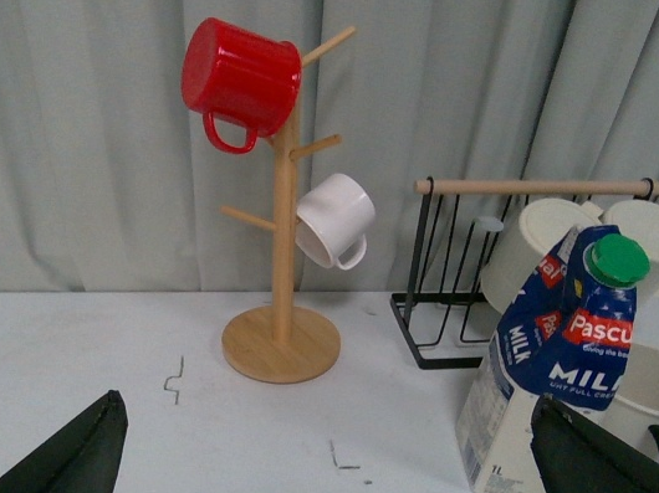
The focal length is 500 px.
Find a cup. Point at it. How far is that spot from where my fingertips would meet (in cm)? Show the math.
Where the fingertips would meet: pixel (318, 397), depth: about 10.2 cm
Cup: pixel (240, 75), depth: about 34.8 cm
Ahead = object depth - fingertip depth = 34.8 - 10.2 = 24.6 cm
Right of the fingertips: about -3.3 cm
Down from the fingertips: about -17.5 cm
Total distance = sqrt(ahead^2 + right^2 + down^2) = sqrt(24.6^2 + (-3.3)^2 + (-17.5)^2) = 30.4 cm
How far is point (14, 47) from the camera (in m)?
0.452
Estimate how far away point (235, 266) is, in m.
0.600
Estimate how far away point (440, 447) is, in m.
0.420
